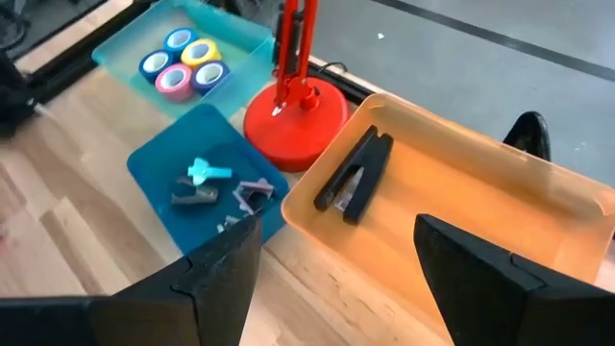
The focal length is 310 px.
hand lateral shift for the black stapler seen at (359, 171)	4.2 cm right
side offset from the jaws to the blue tray seen at (202, 135)	16.5 cm left
Euclidean distance to the orange tray seen at (459, 178) from fingertips	30.0 cm
the black stapler seen at (359, 171) forward separation from the gripper tips along the tool axis	24.3 cm
tool tip to the blue tray seen at (202, 135) along axis	32.3 cm
